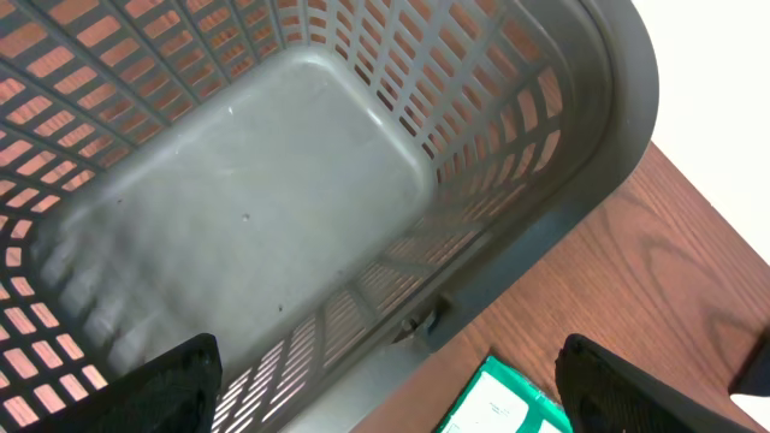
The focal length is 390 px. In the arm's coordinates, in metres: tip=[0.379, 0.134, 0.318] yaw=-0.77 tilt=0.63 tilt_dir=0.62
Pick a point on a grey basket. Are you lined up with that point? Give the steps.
Grey basket: pixel (602, 120)
Where the gripper would land if lowered vertically: (346, 298)
Gap right in the image ≈ 0.117 m
Gap up in the image ≈ 0.097 m
Image right, in the arm's axes = (cos(yaw), sin(yaw)) = (cos(-0.77), sin(-0.77)) = (0.718, -0.696)
Image up, in the arm's axes = (-sin(yaw), cos(yaw)) = (0.696, 0.718)
Move = gap right · image right + gap up · image up = 0.117 · (0.718, -0.696) + 0.097 · (0.696, 0.718) = (0.152, -0.012) m
New position = tip + move = (0.379, 0.134) + (0.152, -0.012) = (0.531, 0.122) m
Distance to move = √(0.152² + (-0.012)²) = 0.152 m
Lined up (within 0.02 m)? 0.152 ≥ 0.02, so no
